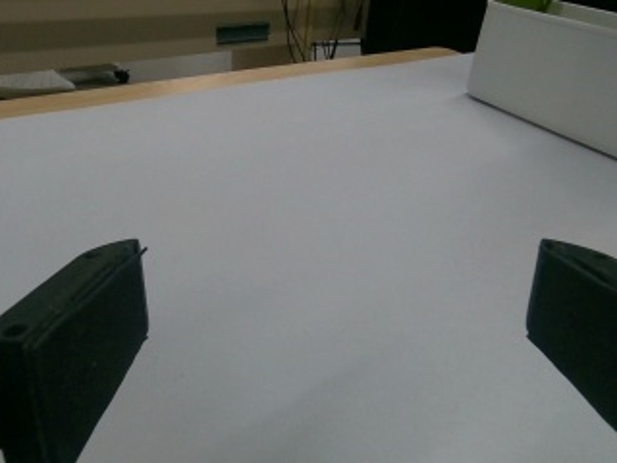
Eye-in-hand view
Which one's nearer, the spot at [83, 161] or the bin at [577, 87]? the spot at [83, 161]
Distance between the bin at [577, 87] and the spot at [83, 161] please That's roughly 0.412 m.
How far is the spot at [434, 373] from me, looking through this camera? It's about 0.184 m away.
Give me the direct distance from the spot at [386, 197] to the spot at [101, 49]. Just about 1.320 m.
